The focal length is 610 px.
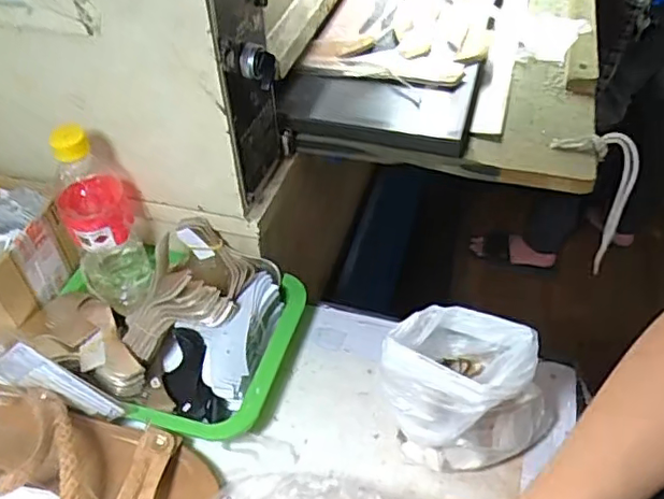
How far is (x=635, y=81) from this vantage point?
1.319 m

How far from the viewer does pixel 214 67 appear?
1.633 ft

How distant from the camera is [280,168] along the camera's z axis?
2.219 feet

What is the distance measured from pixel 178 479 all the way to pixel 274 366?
0.418 feet

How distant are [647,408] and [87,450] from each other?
0.435m

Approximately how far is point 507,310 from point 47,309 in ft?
5.013

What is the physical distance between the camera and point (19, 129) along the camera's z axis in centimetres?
60.8

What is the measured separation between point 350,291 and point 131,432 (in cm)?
136.9

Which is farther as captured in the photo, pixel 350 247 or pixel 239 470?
pixel 350 247

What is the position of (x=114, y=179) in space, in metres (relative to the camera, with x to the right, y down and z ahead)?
(-0.215, -0.070, 0.604)

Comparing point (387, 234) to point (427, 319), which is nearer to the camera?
point (427, 319)

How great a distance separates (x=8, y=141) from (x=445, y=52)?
503 mm

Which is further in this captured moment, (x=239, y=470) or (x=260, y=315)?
(x=260, y=315)

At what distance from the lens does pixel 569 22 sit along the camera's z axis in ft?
2.862

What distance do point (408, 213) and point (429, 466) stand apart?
1.247m

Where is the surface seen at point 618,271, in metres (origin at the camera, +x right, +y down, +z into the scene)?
(0.857, 0.066, 1.826)

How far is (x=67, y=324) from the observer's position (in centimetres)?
60.4

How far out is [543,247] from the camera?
176.9 cm

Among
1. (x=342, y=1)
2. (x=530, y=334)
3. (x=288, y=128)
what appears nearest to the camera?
(x=530, y=334)

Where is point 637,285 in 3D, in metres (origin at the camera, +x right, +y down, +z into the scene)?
(0.922, 0.109, 1.840)

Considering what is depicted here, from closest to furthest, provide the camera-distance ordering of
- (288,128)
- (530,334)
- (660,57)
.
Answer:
1. (530,334)
2. (288,128)
3. (660,57)

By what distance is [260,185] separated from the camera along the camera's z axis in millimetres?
637

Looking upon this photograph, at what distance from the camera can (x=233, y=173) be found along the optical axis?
0.575 meters
